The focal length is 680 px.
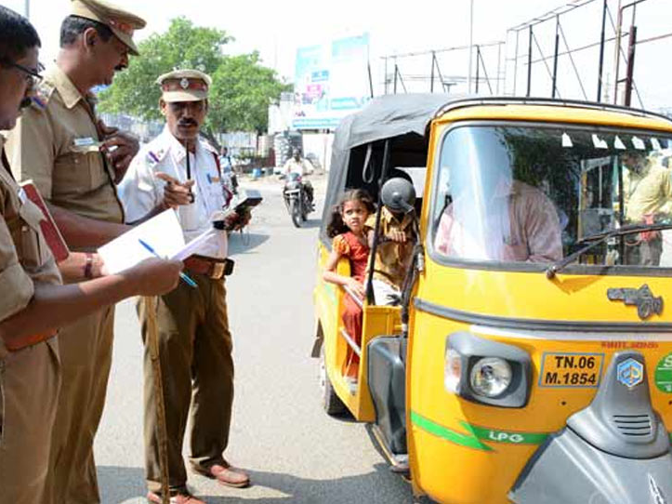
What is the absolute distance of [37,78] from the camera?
2023mm

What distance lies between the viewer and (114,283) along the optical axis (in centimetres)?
195

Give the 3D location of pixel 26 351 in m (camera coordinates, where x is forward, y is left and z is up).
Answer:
(1.92, 0.87, -0.28)

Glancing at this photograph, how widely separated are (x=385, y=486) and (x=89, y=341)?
1.95 meters

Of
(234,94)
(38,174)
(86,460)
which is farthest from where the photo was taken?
(234,94)

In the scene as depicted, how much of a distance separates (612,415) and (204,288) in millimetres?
2004

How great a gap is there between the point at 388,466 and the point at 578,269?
188 cm

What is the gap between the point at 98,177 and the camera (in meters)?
2.84

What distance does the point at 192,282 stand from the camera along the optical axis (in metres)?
3.27

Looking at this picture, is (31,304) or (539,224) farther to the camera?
(539,224)

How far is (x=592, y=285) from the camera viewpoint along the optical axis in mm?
2787

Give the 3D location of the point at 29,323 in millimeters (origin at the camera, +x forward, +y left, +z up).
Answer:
(1805, 813, -188)

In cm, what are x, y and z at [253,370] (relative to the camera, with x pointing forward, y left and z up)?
(574, 70, -100)

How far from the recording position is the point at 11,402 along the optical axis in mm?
1865

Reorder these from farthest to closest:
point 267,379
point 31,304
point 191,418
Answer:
point 267,379 > point 191,418 > point 31,304

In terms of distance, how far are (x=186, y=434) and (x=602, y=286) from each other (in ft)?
9.23

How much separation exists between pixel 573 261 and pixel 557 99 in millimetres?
975

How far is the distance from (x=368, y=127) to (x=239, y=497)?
2188mm

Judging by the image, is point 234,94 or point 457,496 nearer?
point 457,496

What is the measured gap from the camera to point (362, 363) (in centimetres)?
360

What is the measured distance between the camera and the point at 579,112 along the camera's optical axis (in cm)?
325

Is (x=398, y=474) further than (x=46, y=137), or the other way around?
(x=398, y=474)

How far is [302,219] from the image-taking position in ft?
53.0
